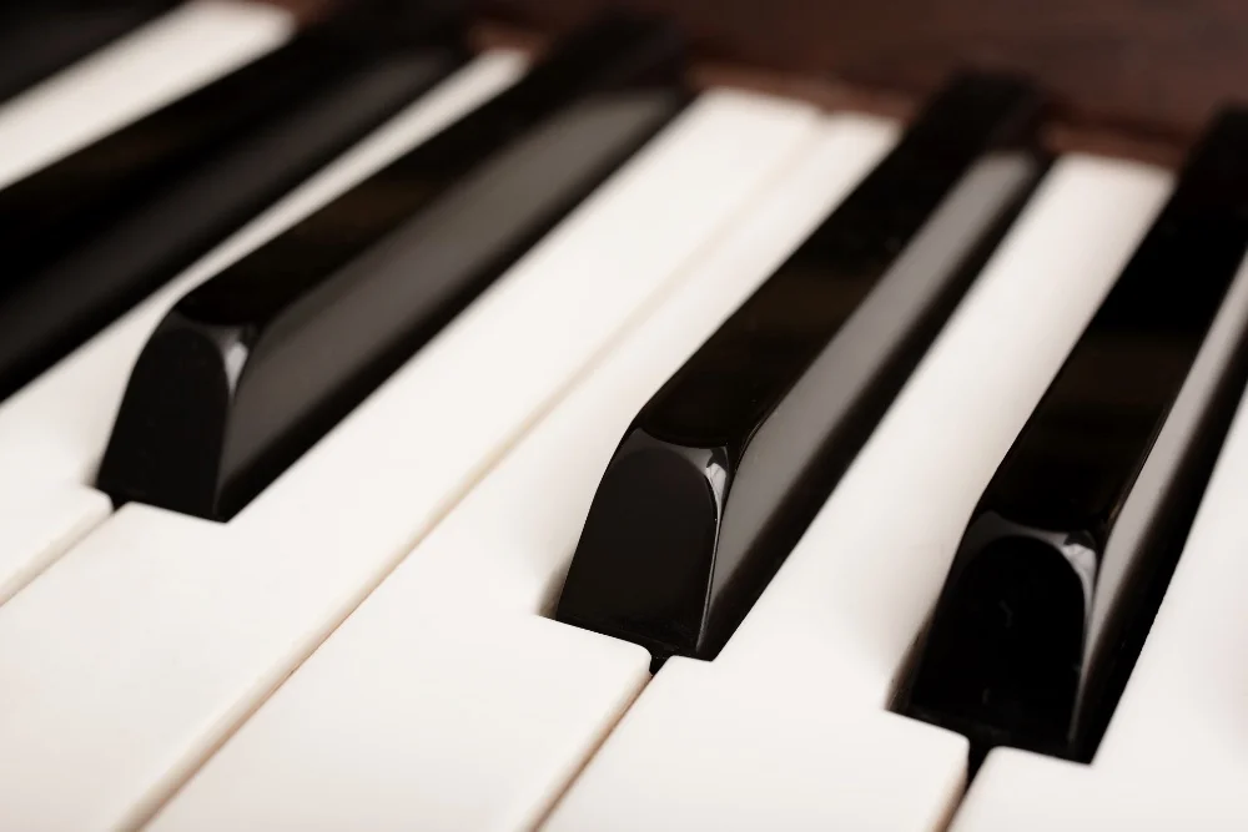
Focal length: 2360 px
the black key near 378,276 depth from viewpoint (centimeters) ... 22
